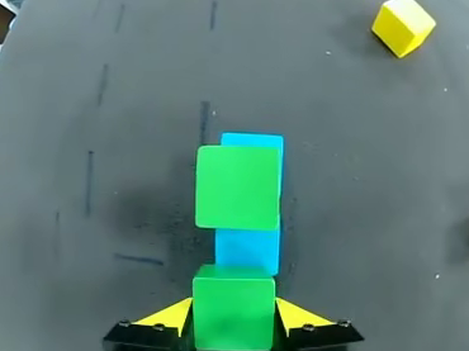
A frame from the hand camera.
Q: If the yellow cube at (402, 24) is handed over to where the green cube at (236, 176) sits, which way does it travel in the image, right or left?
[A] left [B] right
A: A
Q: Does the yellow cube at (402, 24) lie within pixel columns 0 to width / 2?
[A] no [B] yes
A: A
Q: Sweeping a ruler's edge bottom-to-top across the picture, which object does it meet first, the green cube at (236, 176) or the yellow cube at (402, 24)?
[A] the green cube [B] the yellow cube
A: A
